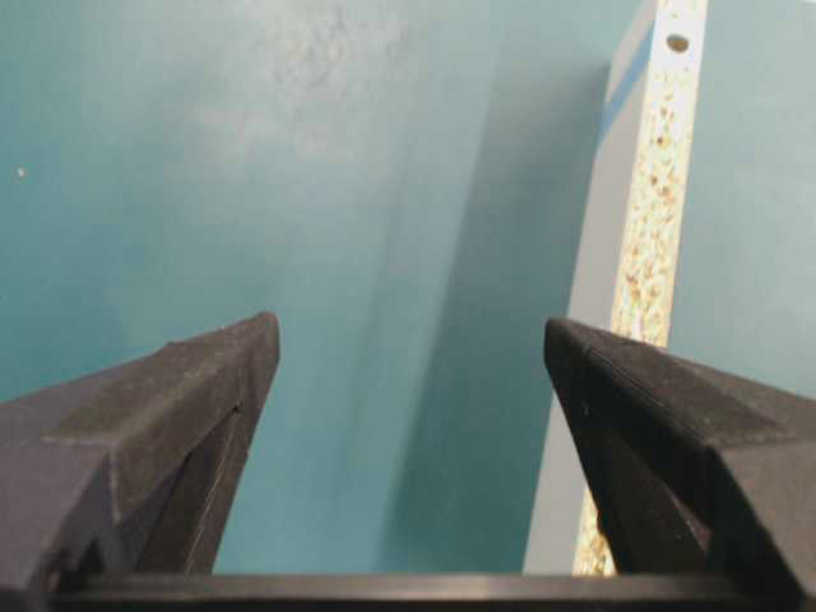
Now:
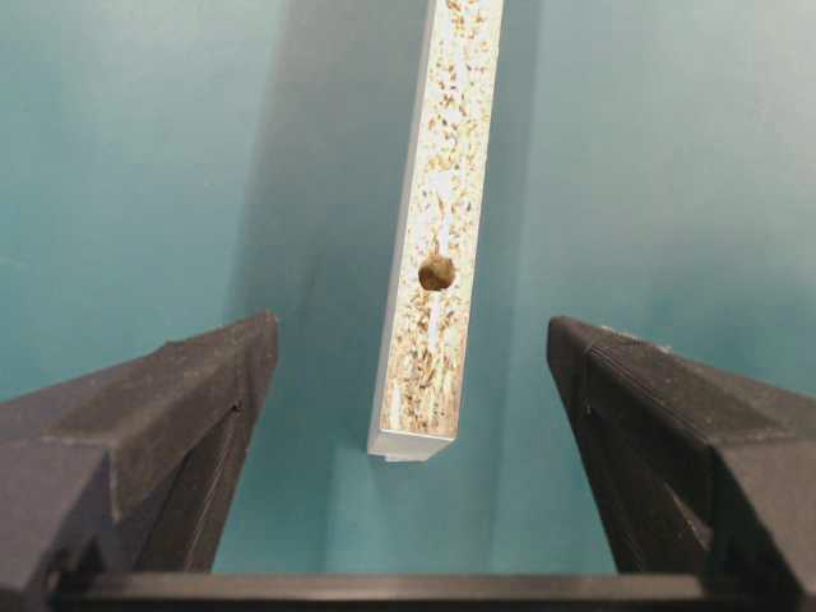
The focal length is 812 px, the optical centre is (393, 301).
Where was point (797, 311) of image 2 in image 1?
out of view
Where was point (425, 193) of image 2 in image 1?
hidden
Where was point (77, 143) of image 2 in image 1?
hidden
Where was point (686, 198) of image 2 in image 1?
hidden
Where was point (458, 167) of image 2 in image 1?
hidden
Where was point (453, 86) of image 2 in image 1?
hidden
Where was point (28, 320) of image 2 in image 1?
hidden
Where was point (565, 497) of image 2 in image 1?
out of view
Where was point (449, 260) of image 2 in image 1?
hidden
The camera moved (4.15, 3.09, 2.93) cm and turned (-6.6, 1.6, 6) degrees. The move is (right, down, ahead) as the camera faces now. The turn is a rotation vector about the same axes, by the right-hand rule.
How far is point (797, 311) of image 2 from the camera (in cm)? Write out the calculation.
In image 1: out of view, so can't triangulate
Depth by eye ≈ 23.0 cm
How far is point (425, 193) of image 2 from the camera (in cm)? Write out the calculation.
In image 1: hidden, so can't triangulate
Depth by eye ≈ 17.4 cm
